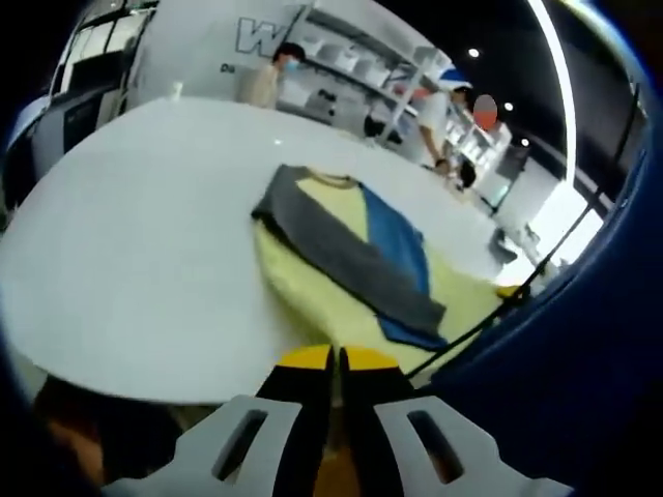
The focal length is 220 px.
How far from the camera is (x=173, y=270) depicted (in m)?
0.169

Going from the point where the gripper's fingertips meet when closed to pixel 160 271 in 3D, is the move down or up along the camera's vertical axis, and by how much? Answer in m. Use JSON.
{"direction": "up", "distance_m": 0.028}

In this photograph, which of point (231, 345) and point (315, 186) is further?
point (315, 186)

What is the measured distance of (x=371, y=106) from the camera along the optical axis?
8.791 ft

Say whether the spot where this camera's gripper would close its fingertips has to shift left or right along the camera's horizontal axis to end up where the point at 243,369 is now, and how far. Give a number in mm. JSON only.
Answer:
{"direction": "left", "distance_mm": 69}

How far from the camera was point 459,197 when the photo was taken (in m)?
1.368

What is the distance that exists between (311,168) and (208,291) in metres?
0.395

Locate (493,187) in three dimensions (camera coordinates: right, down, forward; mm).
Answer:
(3740, -1447, 4149)

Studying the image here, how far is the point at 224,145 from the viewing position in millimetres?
412

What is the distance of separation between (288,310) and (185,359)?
0.108 metres

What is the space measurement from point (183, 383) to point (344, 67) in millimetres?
2614

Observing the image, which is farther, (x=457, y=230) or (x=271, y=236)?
(x=457, y=230)

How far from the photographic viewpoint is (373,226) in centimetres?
39.7

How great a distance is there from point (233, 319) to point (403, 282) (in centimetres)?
22.6

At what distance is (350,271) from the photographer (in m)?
0.270

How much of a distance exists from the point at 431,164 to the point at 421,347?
1.760 metres

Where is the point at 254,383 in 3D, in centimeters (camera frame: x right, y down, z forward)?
(-6.3, 10.2, 13.6)

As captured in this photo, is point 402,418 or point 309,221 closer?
point 402,418

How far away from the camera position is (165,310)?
14.0 centimetres

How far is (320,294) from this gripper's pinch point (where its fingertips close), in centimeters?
10.3

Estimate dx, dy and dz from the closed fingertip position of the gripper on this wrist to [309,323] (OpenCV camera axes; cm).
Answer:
(-2.4, 2.0, 7.5)

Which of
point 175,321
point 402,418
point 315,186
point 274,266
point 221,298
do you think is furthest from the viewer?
point 315,186

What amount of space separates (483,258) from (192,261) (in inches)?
29.60

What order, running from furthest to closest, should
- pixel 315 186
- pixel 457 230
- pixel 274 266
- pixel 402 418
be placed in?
1. pixel 457 230
2. pixel 315 186
3. pixel 274 266
4. pixel 402 418

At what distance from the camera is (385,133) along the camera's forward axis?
7.940 feet

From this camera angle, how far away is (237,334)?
0.160m

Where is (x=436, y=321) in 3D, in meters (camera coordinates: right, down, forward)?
(0.135, 0.099, 0.265)
